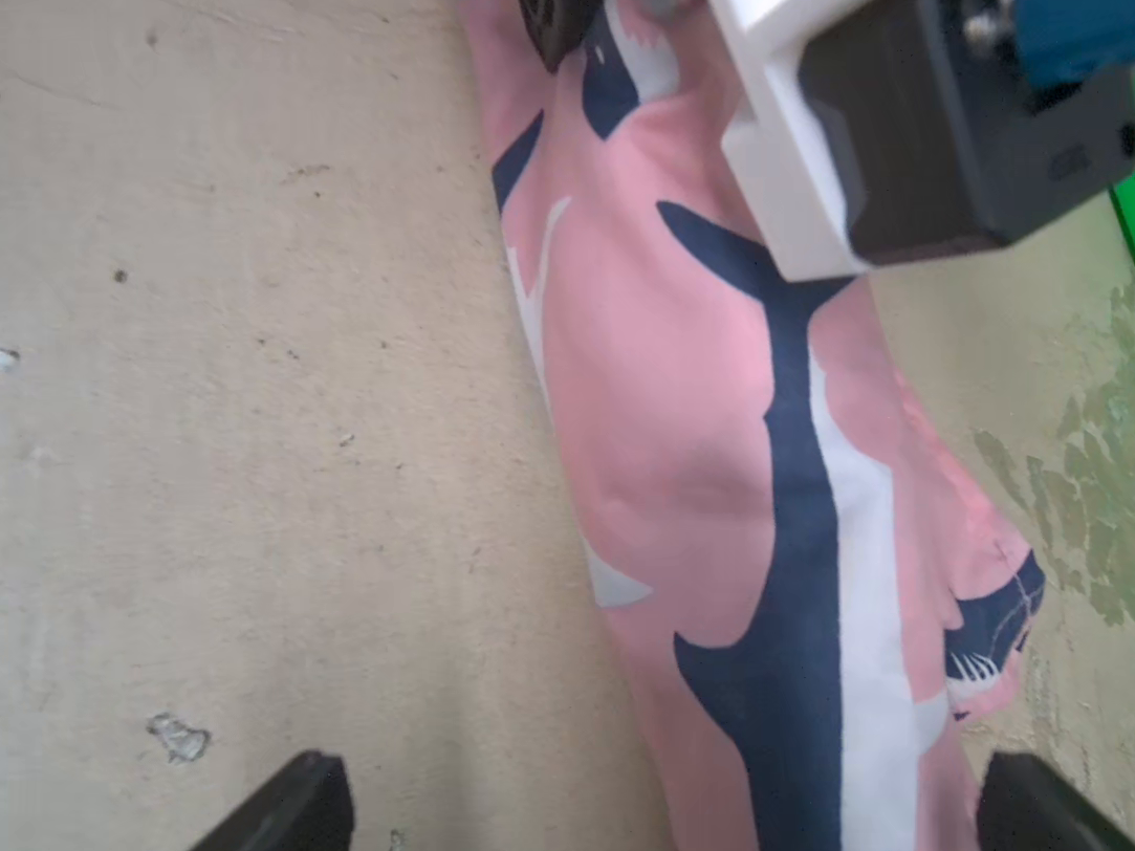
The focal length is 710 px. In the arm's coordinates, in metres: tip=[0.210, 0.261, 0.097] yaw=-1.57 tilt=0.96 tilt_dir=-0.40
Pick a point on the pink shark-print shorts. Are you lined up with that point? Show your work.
Pink shark-print shorts: pixel (815, 575)
Going straight down, the gripper lands at: (495, 763)
Gap right in the image: about 0.038 m
Gap up in the image: about 0.034 m
Image right, in the arm's axes = (cos(yaw), sin(yaw)) = (cos(-1.57), sin(-1.57)) = (0.001, -1.000)
Image up, in the arm's axes = (-sin(yaw), cos(yaw)) = (1.000, 0.001)
Move = gap right * image right + gap up * image up = 0.038 * (0.001, -1.000) + 0.034 * (1.000, 0.001) = (0.034, -0.038) m
Target = tip + move = (0.210, 0.261) + (0.034, -0.038) = (0.244, 0.223) m
Distance to move = sqrt(0.034^2 + (-0.038)^2) = 0.051 m
Lined up (within 0.02 m)? 0.051 >= 0.02, so no
